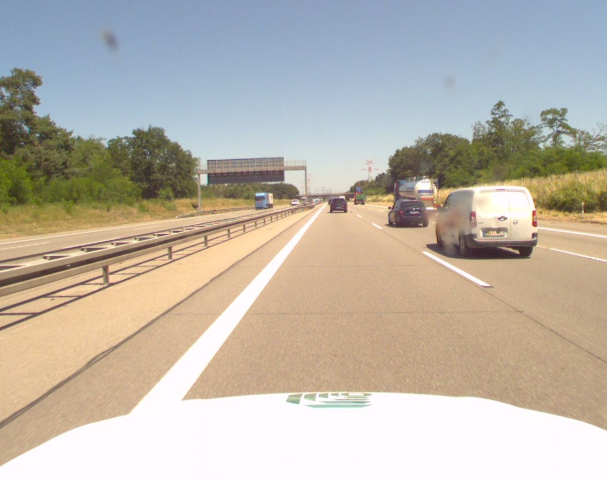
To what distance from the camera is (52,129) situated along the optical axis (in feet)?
250

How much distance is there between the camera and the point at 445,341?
570 centimetres

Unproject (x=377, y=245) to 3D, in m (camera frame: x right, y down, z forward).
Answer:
(2.46, 0.14, 17.39)

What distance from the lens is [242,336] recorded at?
610cm

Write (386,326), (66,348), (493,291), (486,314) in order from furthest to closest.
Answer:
1. (493,291)
2. (486,314)
3. (386,326)
4. (66,348)

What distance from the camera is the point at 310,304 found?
7.79 metres

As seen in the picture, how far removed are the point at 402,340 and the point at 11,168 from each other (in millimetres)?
51820

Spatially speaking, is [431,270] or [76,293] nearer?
[76,293]

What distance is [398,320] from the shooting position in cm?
668

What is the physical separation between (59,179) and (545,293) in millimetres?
72318

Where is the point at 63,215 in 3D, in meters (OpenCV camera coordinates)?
(-22.48, -2.39, 50.18)

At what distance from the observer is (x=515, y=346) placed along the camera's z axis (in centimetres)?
548

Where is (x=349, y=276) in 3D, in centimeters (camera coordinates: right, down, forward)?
(93, 70, 1039)

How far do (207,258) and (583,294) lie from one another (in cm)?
924

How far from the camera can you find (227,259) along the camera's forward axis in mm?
13912

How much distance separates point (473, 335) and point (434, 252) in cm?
906

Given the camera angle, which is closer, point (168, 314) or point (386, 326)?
point (386, 326)

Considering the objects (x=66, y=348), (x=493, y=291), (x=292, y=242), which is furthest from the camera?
(x=292, y=242)

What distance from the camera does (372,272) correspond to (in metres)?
10.9

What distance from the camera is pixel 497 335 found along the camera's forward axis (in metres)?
5.93

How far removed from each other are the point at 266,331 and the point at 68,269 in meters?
3.55

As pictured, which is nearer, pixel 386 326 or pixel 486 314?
pixel 386 326

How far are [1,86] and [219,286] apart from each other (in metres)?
61.0
